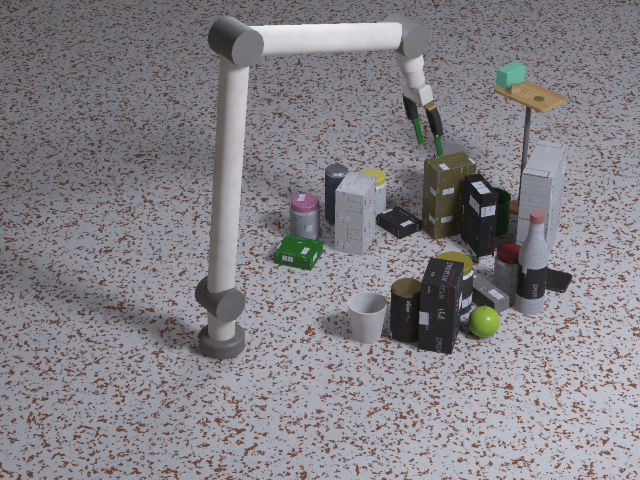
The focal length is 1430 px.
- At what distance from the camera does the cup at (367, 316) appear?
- Approximately 285 cm.
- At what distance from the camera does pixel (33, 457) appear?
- Approximately 261 cm.
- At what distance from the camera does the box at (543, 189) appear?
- Approximately 303 cm.
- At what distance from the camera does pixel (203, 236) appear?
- Approximately 324 cm.
